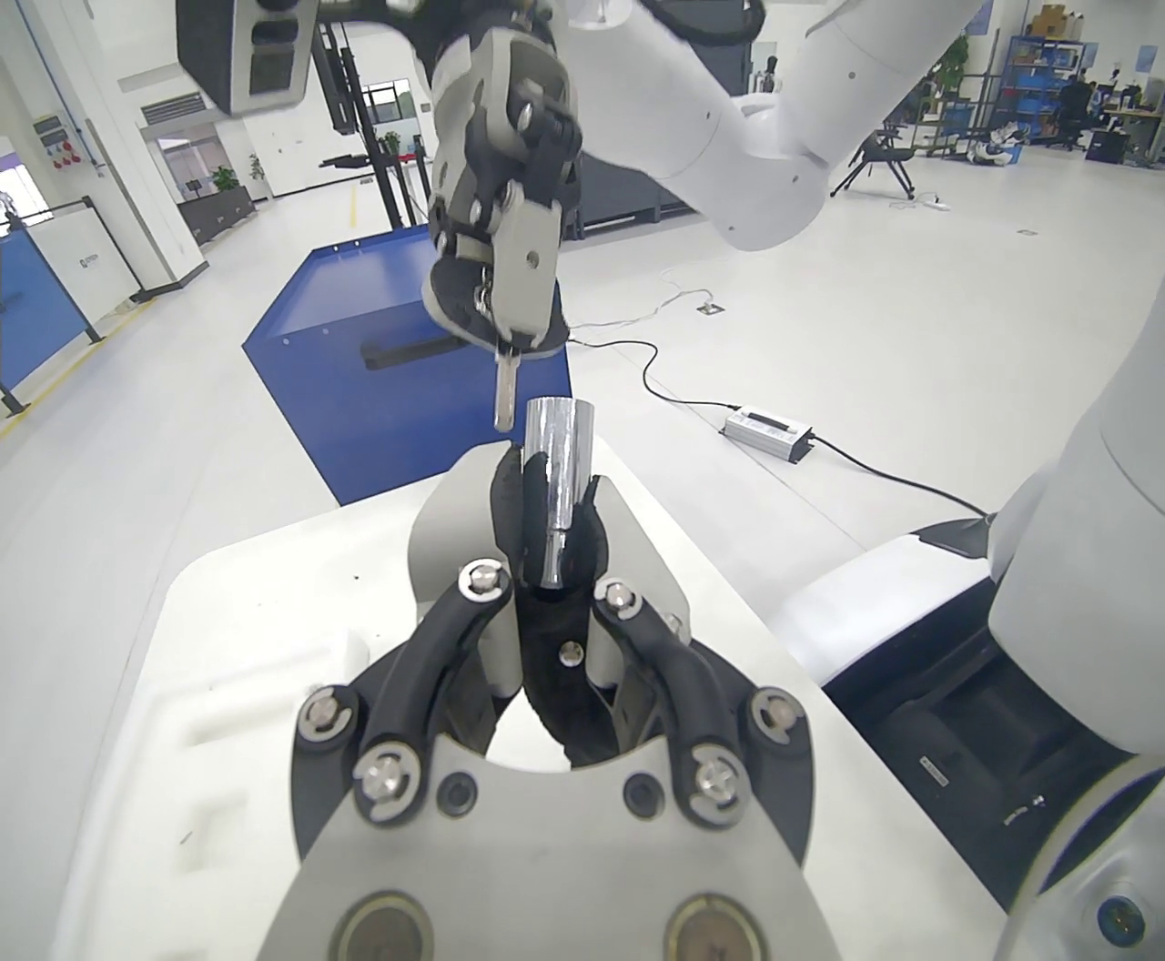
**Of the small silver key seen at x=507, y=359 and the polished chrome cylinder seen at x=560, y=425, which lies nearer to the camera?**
The polished chrome cylinder

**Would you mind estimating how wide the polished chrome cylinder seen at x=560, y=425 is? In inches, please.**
0.6 in

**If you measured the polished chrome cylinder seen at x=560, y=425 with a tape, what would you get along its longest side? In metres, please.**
0.049 m

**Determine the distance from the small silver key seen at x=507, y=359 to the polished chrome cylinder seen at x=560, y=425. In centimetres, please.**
6.2 cm

